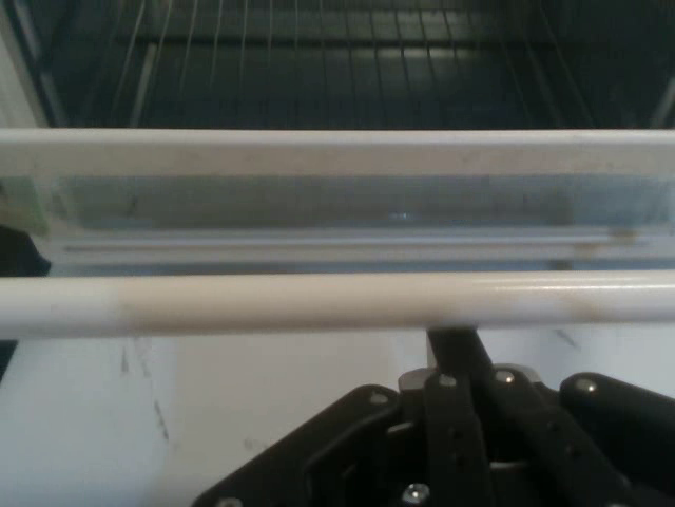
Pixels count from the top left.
Measure the surface at column 167, row 390 to the surface at column 24, row 352, straight line. Report lengths in millimetres. Answer in JSON. -> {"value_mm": 98}
Estimate the distance from the camera to the surface at column 167, row 390. Report lengths in millimetres. Answer in JSON. -> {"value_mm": 394}
Tell me how far into the scene the surface at column 66, row 463 sits, measured from the camera. Report lengths in millimetres. Answer in JSON. -> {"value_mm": 366}
